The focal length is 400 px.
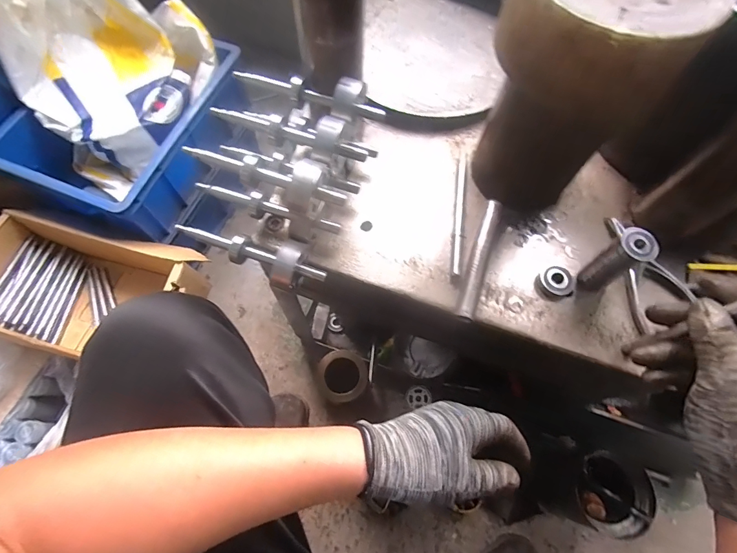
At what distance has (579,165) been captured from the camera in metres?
0.414

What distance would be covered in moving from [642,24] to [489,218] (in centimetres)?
20.6

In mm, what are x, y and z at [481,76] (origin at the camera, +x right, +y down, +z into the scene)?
(146, -257, 509)

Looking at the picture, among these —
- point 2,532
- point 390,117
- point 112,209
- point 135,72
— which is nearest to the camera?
point 2,532

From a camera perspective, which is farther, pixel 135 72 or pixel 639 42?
pixel 135 72

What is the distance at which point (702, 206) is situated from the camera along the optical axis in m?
0.395

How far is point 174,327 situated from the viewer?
12.95 inches

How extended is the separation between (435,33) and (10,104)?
71.3cm

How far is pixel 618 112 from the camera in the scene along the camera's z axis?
310mm

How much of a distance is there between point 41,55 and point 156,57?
17.9 centimetres

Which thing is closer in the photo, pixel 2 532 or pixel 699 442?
pixel 2 532

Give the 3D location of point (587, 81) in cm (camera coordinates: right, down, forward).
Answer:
(16.2, -14.4, 29.3)

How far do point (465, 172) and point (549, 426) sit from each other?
55.2 cm

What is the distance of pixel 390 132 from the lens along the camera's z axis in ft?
1.599

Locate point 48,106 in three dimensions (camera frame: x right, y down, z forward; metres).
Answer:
(-0.581, -0.310, 0.721)

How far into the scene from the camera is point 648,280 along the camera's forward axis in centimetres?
43.1

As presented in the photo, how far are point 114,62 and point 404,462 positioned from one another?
814 mm

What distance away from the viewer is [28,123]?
27.48 inches

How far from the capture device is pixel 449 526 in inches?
28.14

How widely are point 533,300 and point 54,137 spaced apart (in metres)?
0.868

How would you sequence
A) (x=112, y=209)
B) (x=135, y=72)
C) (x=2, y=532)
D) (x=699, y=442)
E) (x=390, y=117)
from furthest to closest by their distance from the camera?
(x=135, y=72)
(x=112, y=209)
(x=390, y=117)
(x=699, y=442)
(x=2, y=532)

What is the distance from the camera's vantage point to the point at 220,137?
797 millimetres

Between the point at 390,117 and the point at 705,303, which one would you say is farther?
the point at 390,117
